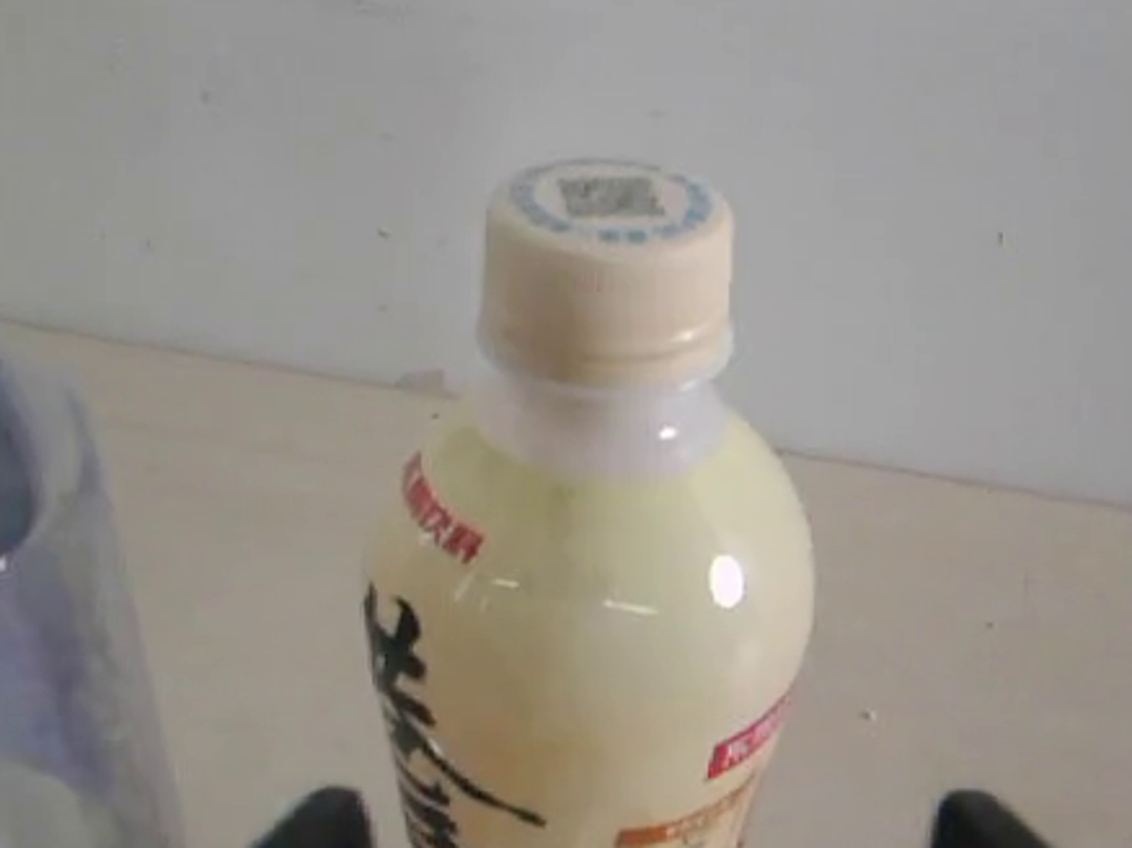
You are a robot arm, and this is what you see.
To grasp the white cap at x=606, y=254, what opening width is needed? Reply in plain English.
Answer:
About 2.8 centimeters.
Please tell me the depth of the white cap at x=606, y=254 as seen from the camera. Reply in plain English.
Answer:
Roughly 14.0 centimeters from the viewpoint.
